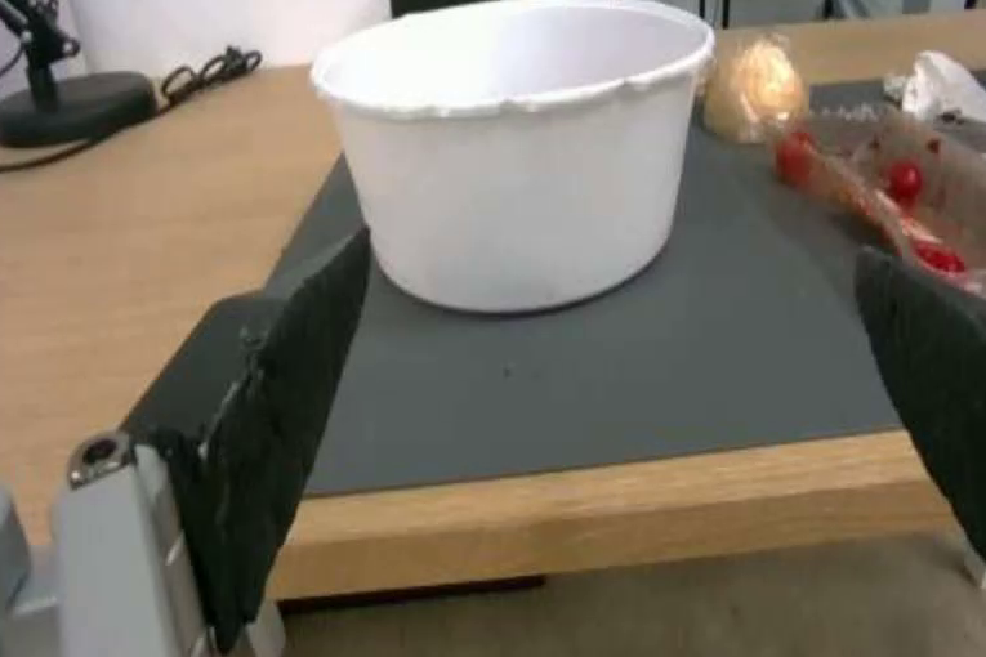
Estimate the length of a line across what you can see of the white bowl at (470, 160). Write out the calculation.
Physical size ≈ 17.4 cm
Opposite edges: (352, 174), (686, 135)
Apparent size = √((686 − 352)² + (174 − 135)²) = 336 px
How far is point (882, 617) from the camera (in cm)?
107.2
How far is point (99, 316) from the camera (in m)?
0.36
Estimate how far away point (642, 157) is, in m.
0.31
